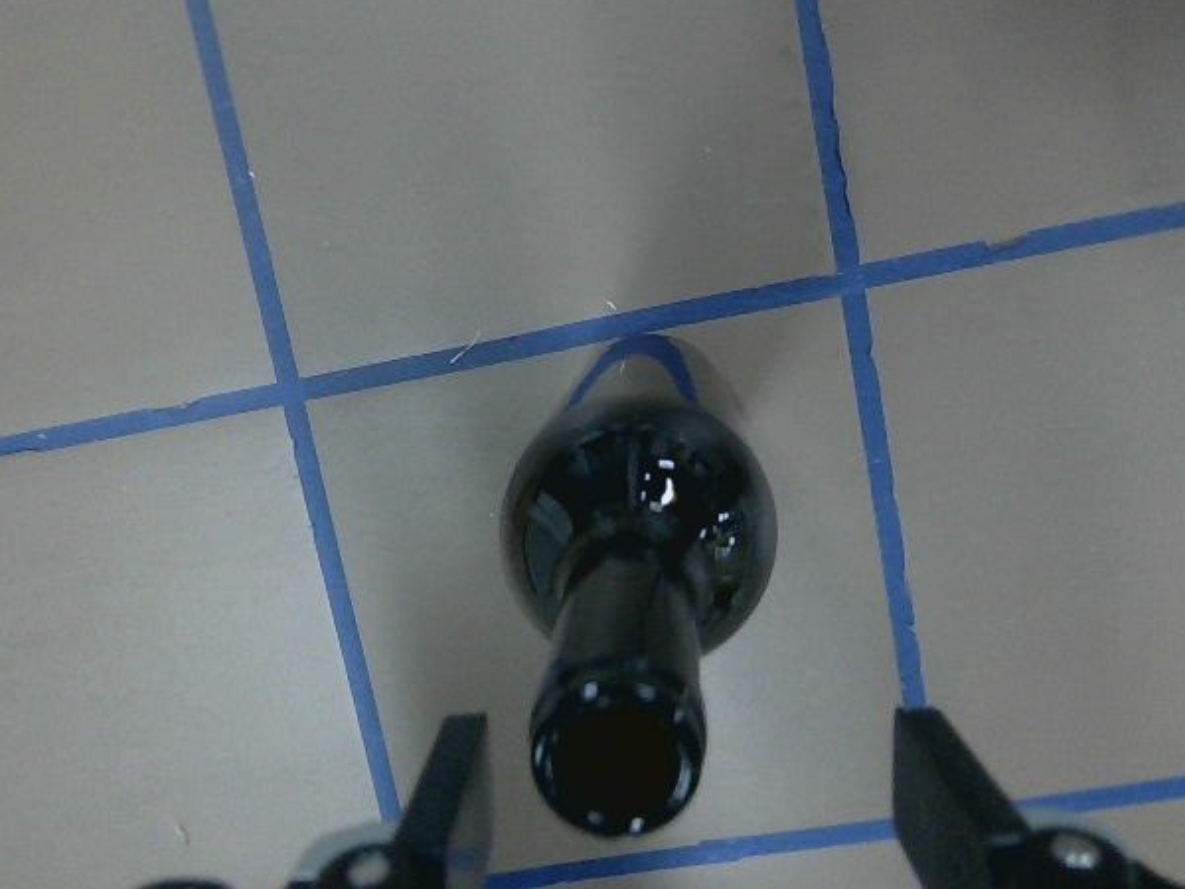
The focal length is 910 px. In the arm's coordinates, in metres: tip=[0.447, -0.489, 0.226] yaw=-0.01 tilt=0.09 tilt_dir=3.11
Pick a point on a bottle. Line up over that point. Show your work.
Bottle: at (640, 524)
Spot straight below the gripper: (689, 752)
Offset right in the picture ≈ -0.011 m
Offset up in the picture ≈ 0.032 m
Picture right, in the arm's axes = (cos(yaw), sin(yaw)) = (cos(-0.01), sin(-0.01)) = (1.000, -0.010)
Picture up, in the arm's axes = (-sin(yaw), cos(yaw)) = (0.010, 1.000)
Move = offset right · picture right + offset up · picture up = -0.011 · (1.000, -0.010) + 0.032 · (0.010, 1.000) = (-0.011, 0.032) m
Target = tip + move = (0.447, -0.489) + (-0.011, 0.032) = (0.436, -0.457) m
Length of the move = √((-0.011)² + 0.032²) = 0.034 m
Lined up before moving (within 0.02 m)? 0.034 ≥ 0.02, so no
